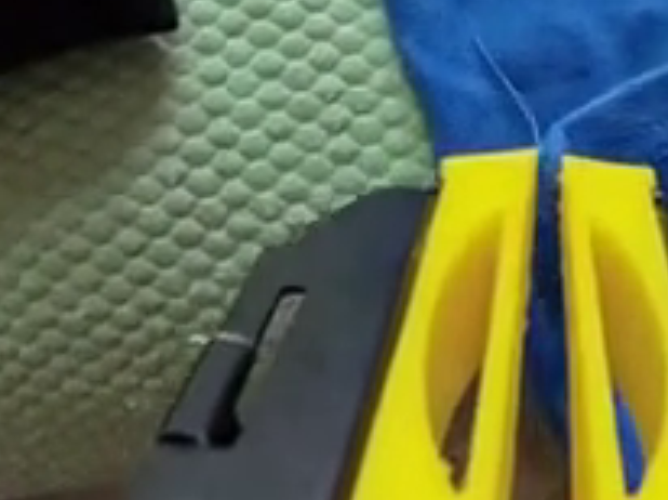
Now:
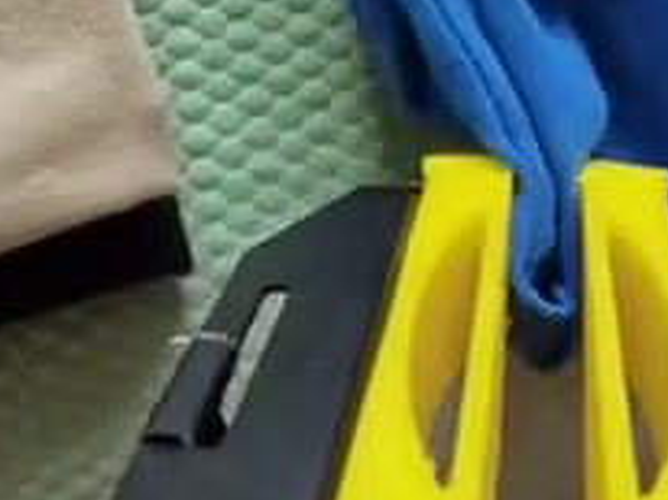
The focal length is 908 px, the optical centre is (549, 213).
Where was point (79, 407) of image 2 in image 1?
[71, 161]
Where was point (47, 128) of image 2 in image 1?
out of view
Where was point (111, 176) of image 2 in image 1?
out of view
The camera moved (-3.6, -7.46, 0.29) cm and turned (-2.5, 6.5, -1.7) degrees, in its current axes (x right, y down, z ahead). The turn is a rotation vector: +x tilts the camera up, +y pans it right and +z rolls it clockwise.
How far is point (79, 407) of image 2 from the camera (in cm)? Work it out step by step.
Same point in image 1: (71, 161)
Lens distortion: too large to triangulate
Estimated depth ≈ 20.5 cm
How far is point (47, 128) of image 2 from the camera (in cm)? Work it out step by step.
Same point in image 1: out of view, so can't triangulate
Estimated depth ≈ 16.3 cm
